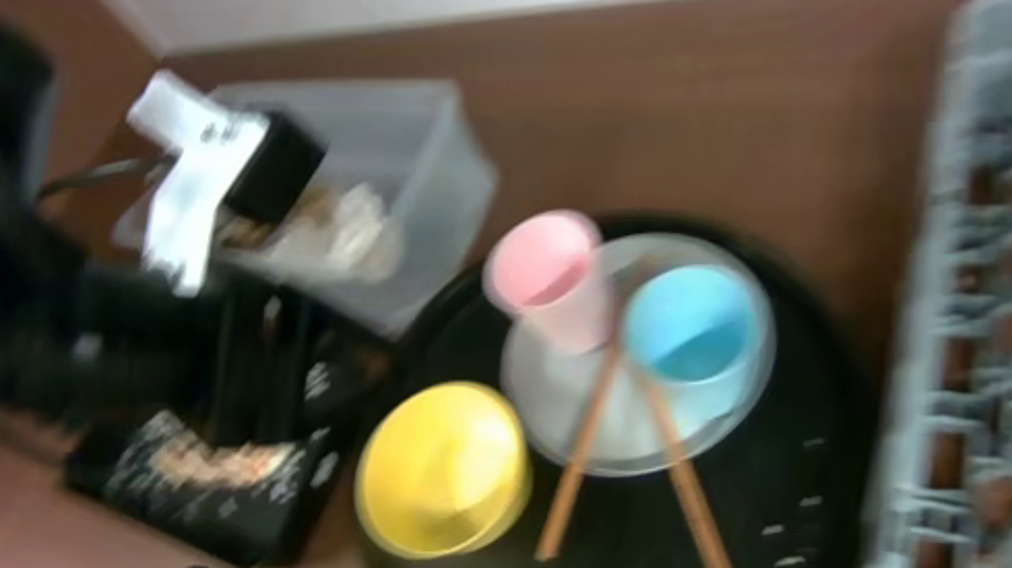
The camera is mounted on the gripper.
Q: Drag the small blue cup at pixel (x=692, y=331) horizontally toward the nearest side edge of the frame. Which of its sides is at the back, right or left? Format: JSON
A: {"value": "left"}
Q: Is the right half of the image free of the small blue cup at pixel (x=692, y=331)? Format: JSON
A: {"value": "no"}
